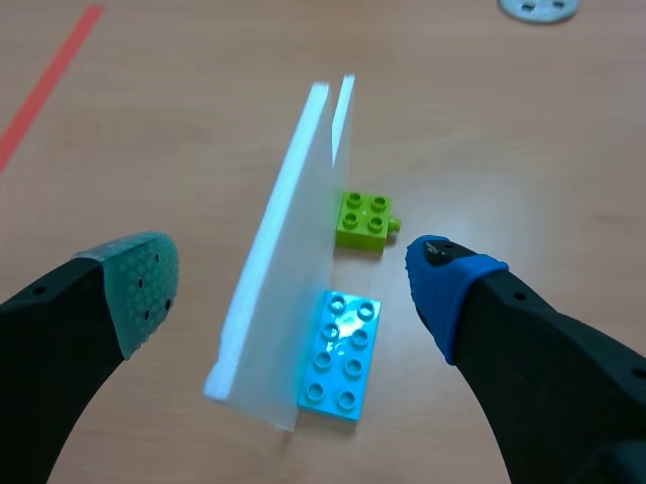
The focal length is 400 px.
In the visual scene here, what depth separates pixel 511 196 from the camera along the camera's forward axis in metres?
0.29

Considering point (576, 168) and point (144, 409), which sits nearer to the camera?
point (144, 409)

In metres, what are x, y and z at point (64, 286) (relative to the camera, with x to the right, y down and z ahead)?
(-0.059, 0.010, 0.087)

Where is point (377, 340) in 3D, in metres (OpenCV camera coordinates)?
(0.028, 0.060, 0.236)

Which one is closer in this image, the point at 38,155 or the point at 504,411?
the point at 504,411

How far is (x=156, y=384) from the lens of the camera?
229 millimetres

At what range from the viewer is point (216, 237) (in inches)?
10.96

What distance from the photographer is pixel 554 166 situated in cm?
30.3

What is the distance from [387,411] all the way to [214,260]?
0.15m

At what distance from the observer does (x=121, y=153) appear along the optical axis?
32.2 cm

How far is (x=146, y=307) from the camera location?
117mm

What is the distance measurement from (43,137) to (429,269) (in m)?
0.37

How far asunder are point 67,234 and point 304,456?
0.23 m

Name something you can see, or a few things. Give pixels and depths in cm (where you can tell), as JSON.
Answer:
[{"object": "upright leaf card", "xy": [276, 265]}, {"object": "brick", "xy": [341, 355], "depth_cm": 20.8}]

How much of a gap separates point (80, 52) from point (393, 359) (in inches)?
16.70

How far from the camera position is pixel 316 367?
206 mm

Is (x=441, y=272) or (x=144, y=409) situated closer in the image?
(x=441, y=272)

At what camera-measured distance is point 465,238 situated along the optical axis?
0.883 ft
